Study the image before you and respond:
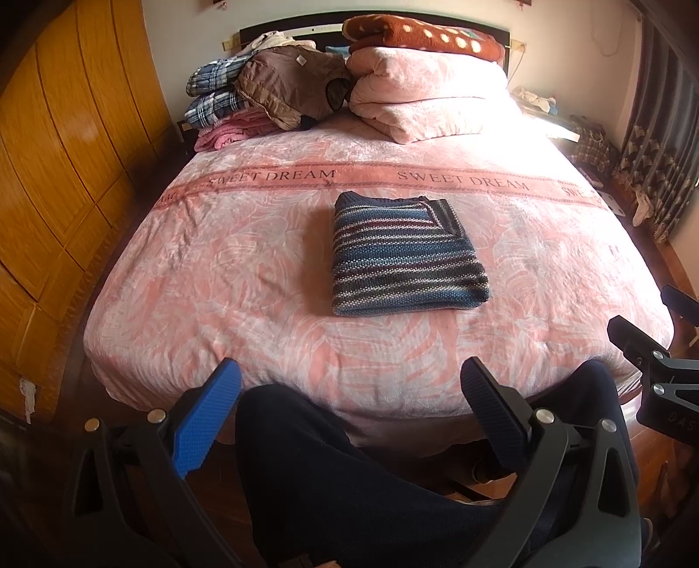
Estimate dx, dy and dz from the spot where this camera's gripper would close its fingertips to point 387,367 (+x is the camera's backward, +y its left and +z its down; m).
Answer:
(-0.252, -0.052, 0.084)

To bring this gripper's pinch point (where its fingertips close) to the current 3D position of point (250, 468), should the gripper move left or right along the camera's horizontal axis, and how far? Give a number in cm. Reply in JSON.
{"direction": "left", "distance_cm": 12.3}

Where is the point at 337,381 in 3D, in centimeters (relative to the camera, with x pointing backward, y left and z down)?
(-37.5, 2.1, 13.8)

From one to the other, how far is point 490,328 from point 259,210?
0.582 meters

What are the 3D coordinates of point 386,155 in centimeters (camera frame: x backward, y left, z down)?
(-76.7, -10.8, -41.3)

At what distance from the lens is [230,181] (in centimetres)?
72.9

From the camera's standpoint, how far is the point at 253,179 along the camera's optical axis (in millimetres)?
723

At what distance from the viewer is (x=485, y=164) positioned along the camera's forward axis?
2.448 feet

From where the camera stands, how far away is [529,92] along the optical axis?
1.375 m

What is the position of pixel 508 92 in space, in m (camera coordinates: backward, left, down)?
(-1.465, -1.278, -1.587)

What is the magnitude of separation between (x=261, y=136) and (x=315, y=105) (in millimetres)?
255

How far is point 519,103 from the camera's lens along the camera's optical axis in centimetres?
134.7

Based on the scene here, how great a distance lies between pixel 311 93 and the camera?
2.761 ft

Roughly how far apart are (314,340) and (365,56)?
35.77 inches

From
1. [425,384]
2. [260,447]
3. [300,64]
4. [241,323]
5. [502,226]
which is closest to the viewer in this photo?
[260,447]

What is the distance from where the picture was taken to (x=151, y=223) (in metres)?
0.684

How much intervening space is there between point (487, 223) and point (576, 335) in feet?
1.090

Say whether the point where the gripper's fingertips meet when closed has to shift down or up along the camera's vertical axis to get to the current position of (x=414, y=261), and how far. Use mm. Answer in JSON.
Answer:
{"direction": "up", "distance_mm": 77}

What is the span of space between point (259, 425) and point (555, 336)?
0.511 m

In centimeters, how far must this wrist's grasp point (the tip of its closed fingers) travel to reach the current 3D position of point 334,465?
21.3

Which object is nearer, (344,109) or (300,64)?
(300,64)

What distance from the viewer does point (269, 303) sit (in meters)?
0.469

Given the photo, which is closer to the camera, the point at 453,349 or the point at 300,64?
the point at 453,349

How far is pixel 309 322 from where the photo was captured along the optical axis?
442 mm

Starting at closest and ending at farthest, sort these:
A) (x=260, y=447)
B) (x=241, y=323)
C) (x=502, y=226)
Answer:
(x=260, y=447)
(x=241, y=323)
(x=502, y=226)

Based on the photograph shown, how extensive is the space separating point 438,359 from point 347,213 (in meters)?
0.316
